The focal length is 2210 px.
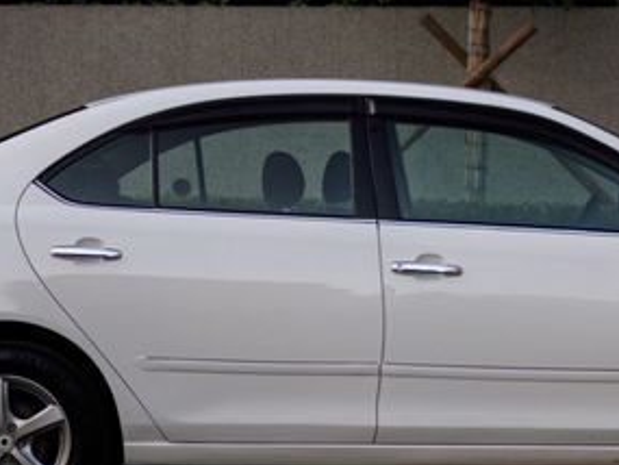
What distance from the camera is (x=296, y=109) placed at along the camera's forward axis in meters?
8.22

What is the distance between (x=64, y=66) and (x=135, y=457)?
7227 mm

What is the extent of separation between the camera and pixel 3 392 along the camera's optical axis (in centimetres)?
789

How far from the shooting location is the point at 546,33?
48.2 ft

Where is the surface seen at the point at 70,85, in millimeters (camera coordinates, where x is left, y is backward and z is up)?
(1595, -14823, 980)

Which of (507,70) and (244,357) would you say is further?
(507,70)

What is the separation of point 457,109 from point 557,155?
0.41m

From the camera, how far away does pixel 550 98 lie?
14.7 m

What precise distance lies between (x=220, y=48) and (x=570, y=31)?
2343mm

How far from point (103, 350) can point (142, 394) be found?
21cm

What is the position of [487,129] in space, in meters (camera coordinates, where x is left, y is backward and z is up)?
(-0.66, -8.18, 0.38)

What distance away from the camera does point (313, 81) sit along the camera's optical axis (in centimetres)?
831

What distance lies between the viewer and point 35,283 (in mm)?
7884

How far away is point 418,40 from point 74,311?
7175 mm

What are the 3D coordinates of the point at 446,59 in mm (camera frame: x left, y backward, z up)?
(-913, -14701, 1153)

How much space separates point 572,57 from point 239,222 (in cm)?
716

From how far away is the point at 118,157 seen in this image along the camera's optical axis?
8.12 metres

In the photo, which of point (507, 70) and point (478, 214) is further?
point (507, 70)

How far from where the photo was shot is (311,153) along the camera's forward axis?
26.5 feet

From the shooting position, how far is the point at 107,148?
320 inches
